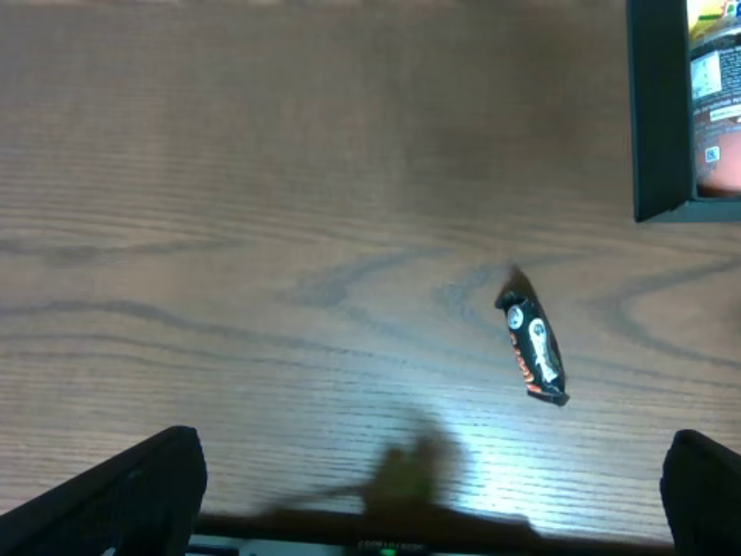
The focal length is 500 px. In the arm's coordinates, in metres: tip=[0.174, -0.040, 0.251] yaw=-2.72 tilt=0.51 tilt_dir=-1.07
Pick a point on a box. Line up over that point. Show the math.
Box: pixel (666, 200)
Going straight down, the gripper lands at: (441, 345)
Gap right in the image ≈ 0.135 m
Gap up in the image ≈ 0.094 m
Image right, in the arm's axes = (cos(yaw), sin(yaw)) = (cos(-2.72), sin(-2.72)) = (-0.912, -0.409)
Image up, in the arm's axes = (-sin(yaw), cos(yaw)) = (0.409, -0.912)
Move = gap right × image right + gap up × image up = 0.135 × (-0.912, -0.409) + 0.094 × (0.409, -0.912) = (-0.085, -0.141) m
Target = tip + move = (0.174, -0.040) + (-0.085, -0.141) = (0.089, -0.181) m
Distance to move = √((-0.085)² + (-0.141)²) = 0.165 m
Already lined up (within 0.02 m)? 0.165 ≥ 0.02, so no
